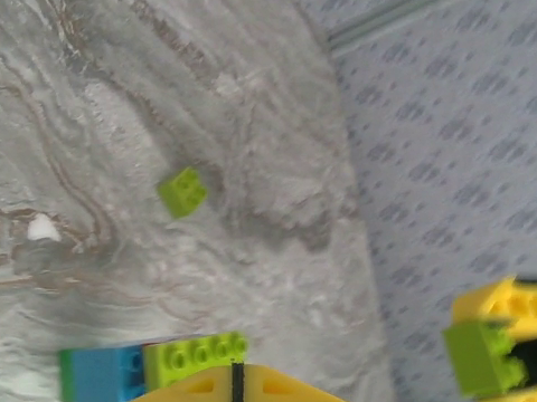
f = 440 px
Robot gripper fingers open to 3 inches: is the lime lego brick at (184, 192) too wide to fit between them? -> no
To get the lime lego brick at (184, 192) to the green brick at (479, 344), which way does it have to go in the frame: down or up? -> down
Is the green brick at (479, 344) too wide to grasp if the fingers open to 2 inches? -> no
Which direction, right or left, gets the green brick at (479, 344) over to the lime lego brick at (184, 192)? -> left
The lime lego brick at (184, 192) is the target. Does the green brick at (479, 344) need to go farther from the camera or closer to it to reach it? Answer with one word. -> farther
